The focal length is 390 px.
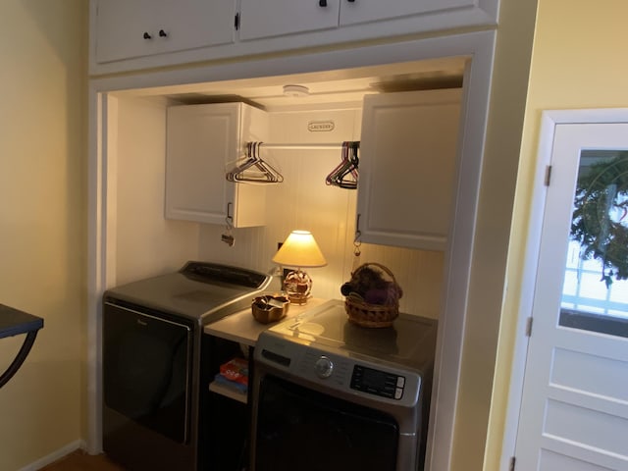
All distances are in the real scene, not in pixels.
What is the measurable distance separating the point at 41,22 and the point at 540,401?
10.2 feet

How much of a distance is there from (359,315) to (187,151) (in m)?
1.35

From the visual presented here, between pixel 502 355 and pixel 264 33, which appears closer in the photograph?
pixel 264 33

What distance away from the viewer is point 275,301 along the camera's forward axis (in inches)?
74.5

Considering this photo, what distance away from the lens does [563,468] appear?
2012 mm

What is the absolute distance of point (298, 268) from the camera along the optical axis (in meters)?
2.14

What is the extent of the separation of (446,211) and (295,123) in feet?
3.52

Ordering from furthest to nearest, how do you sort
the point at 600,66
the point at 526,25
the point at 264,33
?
the point at 600,66, the point at 264,33, the point at 526,25

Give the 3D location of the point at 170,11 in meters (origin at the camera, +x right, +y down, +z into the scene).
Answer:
(-0.61, -0.95, 1.64)

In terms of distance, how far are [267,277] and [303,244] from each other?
386 millimetres

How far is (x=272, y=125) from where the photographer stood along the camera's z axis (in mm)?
2287

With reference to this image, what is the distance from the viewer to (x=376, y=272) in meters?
1.74

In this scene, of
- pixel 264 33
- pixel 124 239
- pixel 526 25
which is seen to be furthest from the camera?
pixel 124 239

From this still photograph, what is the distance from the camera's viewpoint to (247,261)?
8.10 ft

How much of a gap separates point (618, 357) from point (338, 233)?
4.87ft

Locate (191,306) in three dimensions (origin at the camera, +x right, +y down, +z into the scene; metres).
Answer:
(-0.58, 0.34, 1.85)

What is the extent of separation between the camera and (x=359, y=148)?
1770 mm

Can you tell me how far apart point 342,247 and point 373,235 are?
434mm

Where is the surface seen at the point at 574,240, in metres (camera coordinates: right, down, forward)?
(1.30, 0.03, 1.94)

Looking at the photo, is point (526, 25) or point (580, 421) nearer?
point (526, 25)

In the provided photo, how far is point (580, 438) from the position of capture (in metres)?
1.96

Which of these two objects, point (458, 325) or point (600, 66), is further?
point (600, 66)

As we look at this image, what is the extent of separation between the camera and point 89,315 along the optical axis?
2092mm
